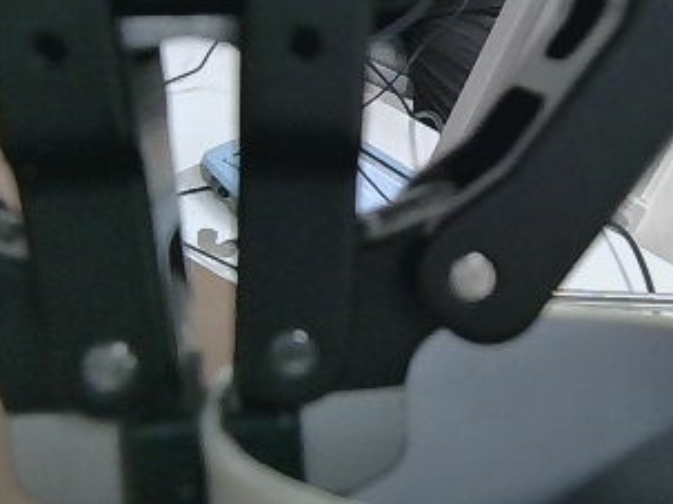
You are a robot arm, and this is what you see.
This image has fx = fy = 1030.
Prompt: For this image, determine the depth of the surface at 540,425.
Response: 6.5 in.

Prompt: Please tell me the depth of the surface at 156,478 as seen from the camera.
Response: 4.3 in.

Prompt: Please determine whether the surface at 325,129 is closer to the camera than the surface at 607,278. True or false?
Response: True.

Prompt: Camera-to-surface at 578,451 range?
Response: 6.4 in.

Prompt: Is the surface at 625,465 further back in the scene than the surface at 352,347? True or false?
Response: True.

